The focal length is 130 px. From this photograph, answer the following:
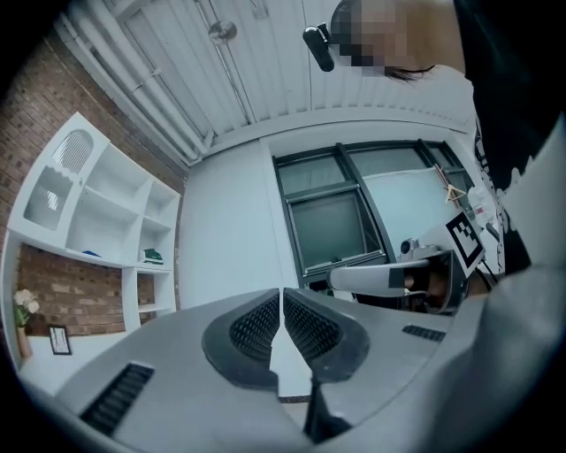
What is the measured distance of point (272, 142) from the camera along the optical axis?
1.469 metres

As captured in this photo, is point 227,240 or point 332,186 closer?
point 227,240

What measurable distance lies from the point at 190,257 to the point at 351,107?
2.664 m

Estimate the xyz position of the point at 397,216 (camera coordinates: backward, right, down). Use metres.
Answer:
(-1.269, 1.324, -0.104)

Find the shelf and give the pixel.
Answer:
(115, 264)

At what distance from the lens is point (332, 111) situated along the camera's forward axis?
1360mm

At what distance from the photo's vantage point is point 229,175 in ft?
4.495

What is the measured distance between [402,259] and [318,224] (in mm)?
1308

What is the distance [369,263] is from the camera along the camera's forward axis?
1.125 meters

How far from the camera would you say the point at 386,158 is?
1.512m

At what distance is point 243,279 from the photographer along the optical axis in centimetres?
99.1

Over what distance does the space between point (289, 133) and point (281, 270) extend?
1.518 m

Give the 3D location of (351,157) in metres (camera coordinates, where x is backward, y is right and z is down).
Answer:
(-1.579, 0.926, -0.923)

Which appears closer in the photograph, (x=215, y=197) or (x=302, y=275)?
(x=302, y=275)

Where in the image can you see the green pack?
[153,256]

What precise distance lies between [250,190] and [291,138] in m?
0.852

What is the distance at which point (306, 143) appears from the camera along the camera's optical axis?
61.30 inches

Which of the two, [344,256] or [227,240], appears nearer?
[227,240]

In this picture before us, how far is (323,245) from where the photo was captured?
1.388 metres
